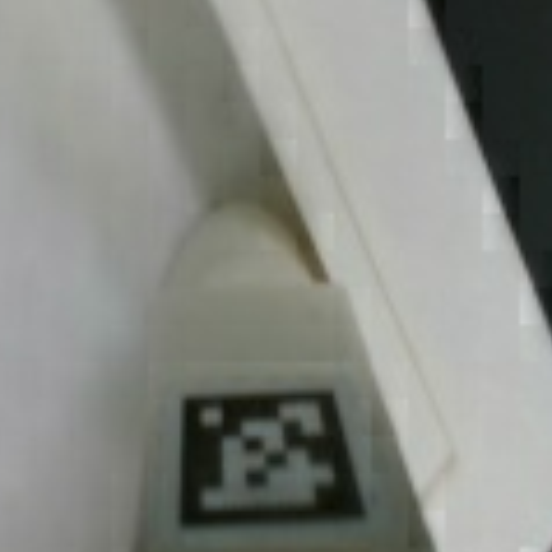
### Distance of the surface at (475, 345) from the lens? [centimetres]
13.6 centimetres

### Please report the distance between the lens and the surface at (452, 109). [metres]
0.129 metres

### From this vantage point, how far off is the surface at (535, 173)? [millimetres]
163 millimetres

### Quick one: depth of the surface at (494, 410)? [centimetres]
13.8 centimetres

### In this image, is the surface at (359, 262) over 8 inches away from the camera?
No

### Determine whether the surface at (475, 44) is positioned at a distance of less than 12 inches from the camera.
Yes

